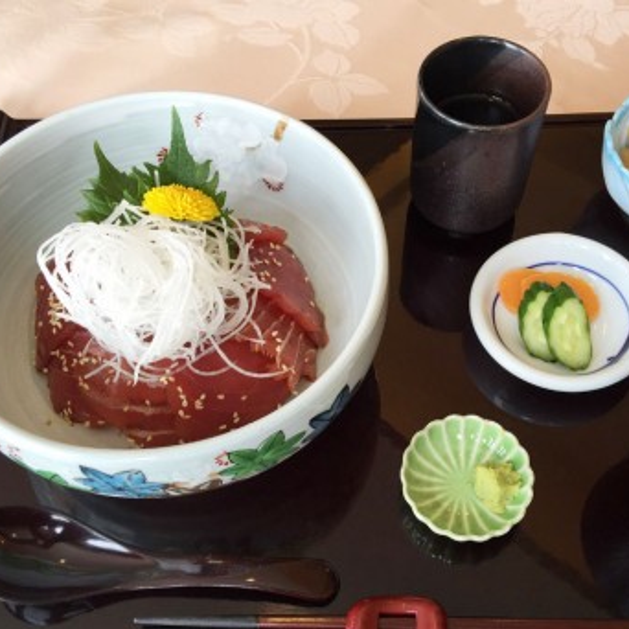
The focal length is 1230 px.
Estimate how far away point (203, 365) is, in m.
0.52
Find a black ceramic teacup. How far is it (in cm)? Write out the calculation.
Pixel: (477, 131)
Opposite edges: (457, 230), (493, 37)
Size in pixels = √((493 − 457)² + (230 − 37)²) = 196 px
Real size ≈ 9.4 cm
Depth = focal length × real size / size in pixels = 1230 × 9.4 / 196 = 59.0 cm
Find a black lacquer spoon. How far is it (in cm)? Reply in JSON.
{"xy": [107, 565], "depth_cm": 49.0}
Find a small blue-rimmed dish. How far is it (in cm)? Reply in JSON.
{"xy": [607, 326], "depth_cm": 57.5}
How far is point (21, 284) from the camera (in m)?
0.56
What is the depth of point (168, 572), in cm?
48.8
